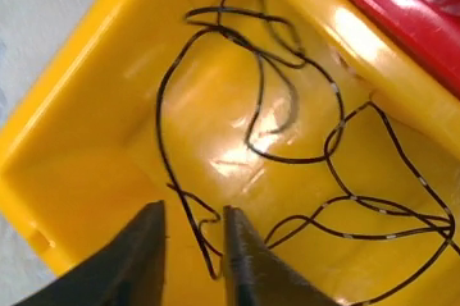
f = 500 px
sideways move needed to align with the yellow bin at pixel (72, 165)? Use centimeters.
left: 4.7

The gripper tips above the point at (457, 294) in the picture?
yes

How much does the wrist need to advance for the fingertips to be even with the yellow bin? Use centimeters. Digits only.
3.5

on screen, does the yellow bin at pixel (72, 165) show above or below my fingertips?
above

